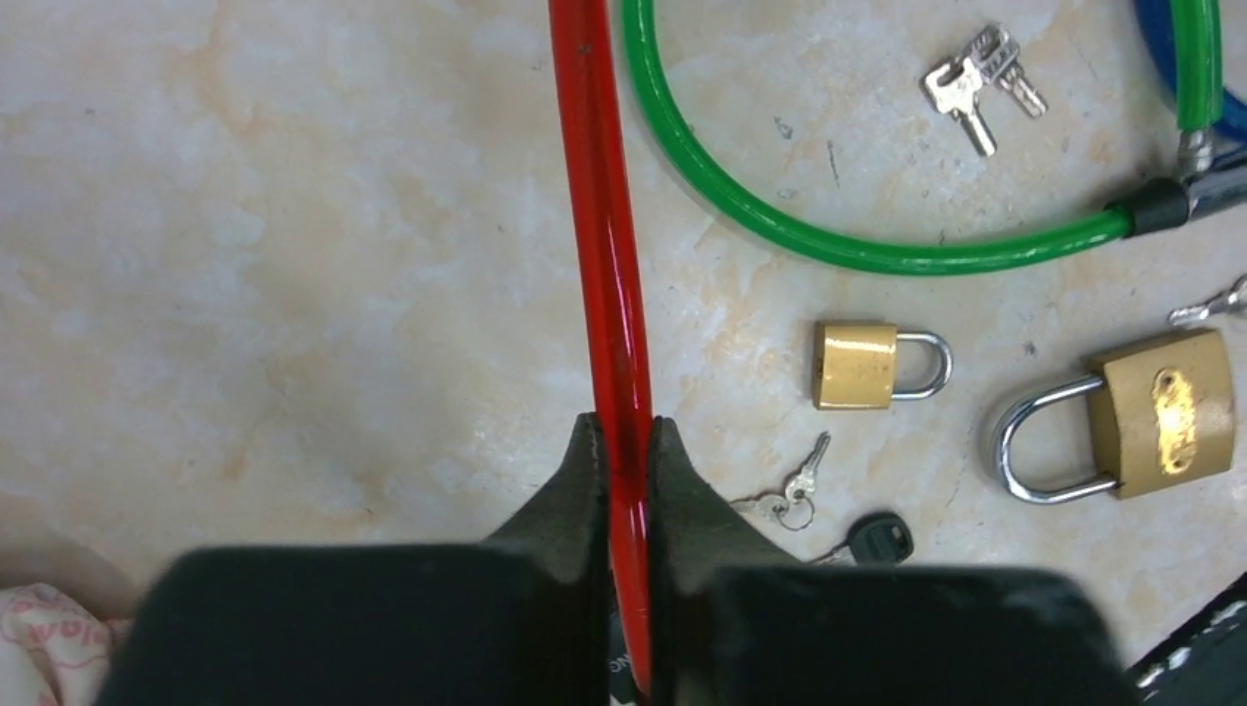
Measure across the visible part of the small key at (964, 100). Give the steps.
Physical size ≈ 3.9 cm
Edges: (940, 66), (996, 143)
Size in pixels = sqrt((996 - 940)^2 + (143 - 66)^2) = 95 px
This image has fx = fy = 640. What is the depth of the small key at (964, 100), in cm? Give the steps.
Depth = focal length * physical size / size in pixels = 640 * 3.9 / 95 = 26.3 cm
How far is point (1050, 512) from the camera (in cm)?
29.3
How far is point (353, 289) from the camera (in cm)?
25.9
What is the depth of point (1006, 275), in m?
0.27
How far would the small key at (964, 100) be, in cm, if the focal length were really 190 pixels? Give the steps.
Depth = focal length * physical size / size in pixels = 190 * 3.9 / 95 = 7.8 cm
